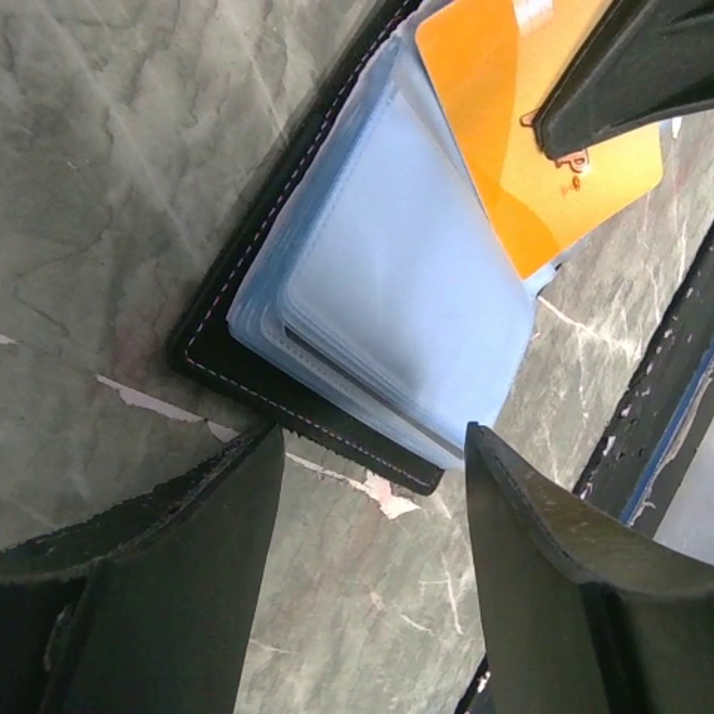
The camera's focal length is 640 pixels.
In image terms, is the orange-tan card marked VIP left of the end effector?

No.

Would a 2 inches advance of the TCP along its approach vector fall short of the orange-tan card marked VIP?

Yes.

